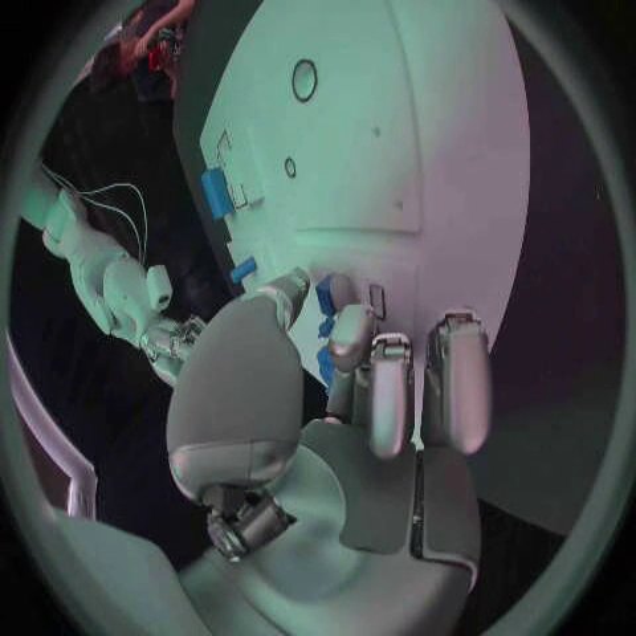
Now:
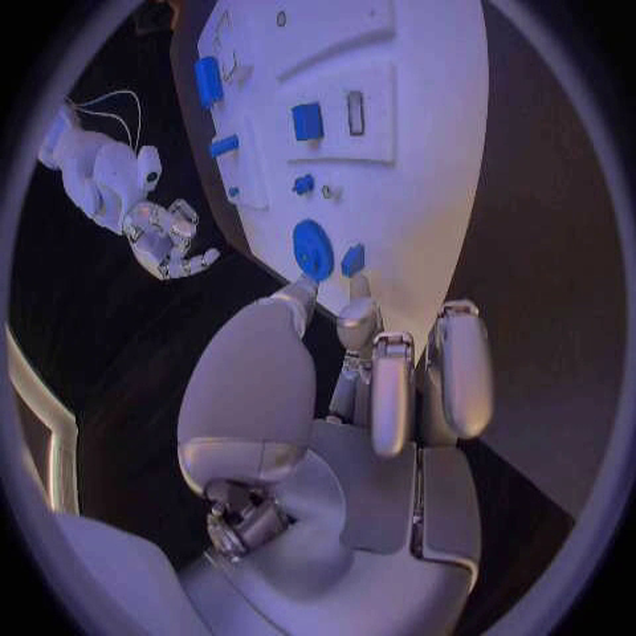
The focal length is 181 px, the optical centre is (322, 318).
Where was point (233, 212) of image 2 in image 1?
hidden
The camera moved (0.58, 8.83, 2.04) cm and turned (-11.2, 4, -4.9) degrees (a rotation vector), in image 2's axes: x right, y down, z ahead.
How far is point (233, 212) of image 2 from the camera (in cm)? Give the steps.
In image 1: hidden, so can't triangulate
Depth by eye ≈ 37.1 cm
